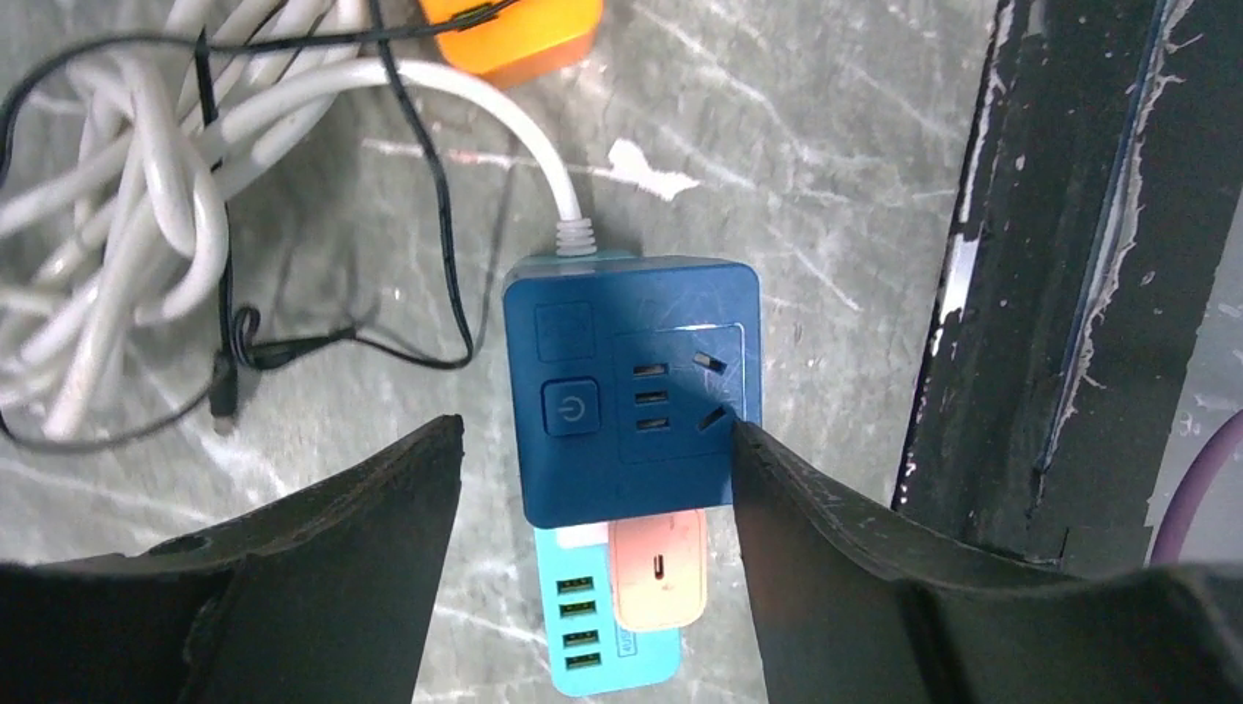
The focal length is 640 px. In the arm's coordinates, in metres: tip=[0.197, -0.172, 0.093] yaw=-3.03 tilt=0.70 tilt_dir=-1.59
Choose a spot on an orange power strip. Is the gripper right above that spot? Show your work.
Orange power strip: at (537, 37)
Going straight down, the gripper lands at: (594, 430)
Offset right in the image ≈ -0.014 m
Offset up in the image ≈ 0.101 m
Image right, in the arm's axes = (cos(yaw), sin(yaw)) = (cos(-3.03), sin(-3.03)) = (-0.994, -0.111)
Image up, in the arm's axes = (-sin(yaw), cos(yaw)) = (0.111, -0.994)
Move = offset right × image right + offset up × image up = -0.014 × (-0.994, -0.111) + 0.101 × (0.111, -0.994) = (0.025, -0.099) m
New position = tip + move = (0.197, -0.172) + (0.025, -0.099) = (0.222, -0.271) m
Length of the move = √(0.025² + (-0.099)²) = 0.102 m
Lined up (within 0.02 m)? 0.102 ≥ 0.02, so no
